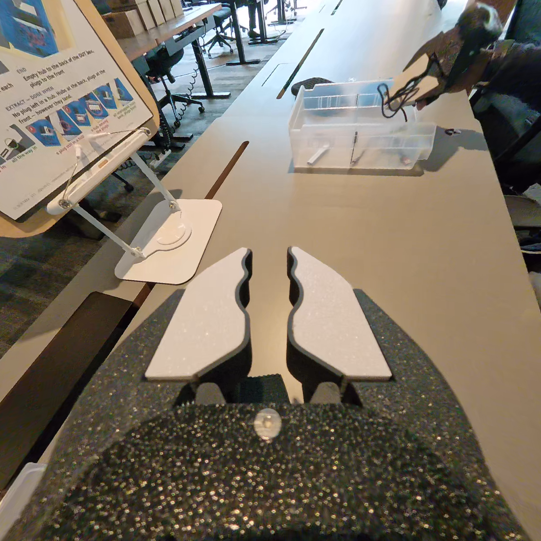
Relative to the camera, is the spot at <153, 205> farther off than the spot at <485, 443>? (yes/no)
=> yes
How far back from the lens is the spot at <227, 22> in millimeters?
=> 4025
How far is the spot at <13, 384> from where the picture was taken in millimeters?
=> 341
Which one is closer up, the spot at <296, 359> or the spot at <90, 372>?
=> spot at <296, 359>
